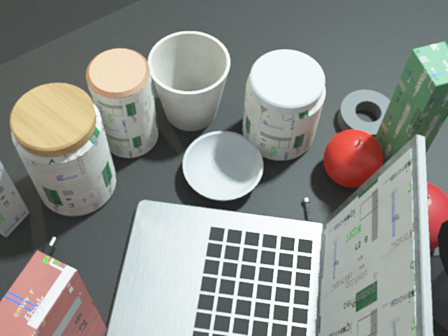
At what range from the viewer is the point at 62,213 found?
0.655 metres

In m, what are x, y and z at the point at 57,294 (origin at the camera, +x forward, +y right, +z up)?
(0.448, -0.124, -0.094)

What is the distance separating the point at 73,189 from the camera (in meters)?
0.610

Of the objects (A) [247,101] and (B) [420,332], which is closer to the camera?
(B) [420,332]

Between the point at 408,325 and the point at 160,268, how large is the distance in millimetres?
276

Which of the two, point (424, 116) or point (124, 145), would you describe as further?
point (124, 145)

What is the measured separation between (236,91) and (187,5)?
16.4 centimetres

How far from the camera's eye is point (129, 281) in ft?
2.015

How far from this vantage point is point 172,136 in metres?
0.722

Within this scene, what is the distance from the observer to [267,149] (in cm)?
68.7

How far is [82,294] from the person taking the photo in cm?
49.0

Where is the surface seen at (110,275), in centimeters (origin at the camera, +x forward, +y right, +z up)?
(63.0, -11.9, -11.3)

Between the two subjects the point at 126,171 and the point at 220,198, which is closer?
the point at 220,198

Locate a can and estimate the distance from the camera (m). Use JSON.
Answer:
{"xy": [124, 101], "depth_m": 0.609}

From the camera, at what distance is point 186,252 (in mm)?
632

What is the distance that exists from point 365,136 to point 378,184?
0.129 meters

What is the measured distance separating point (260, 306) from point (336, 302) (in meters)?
0.081

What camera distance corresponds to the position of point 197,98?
0.654m
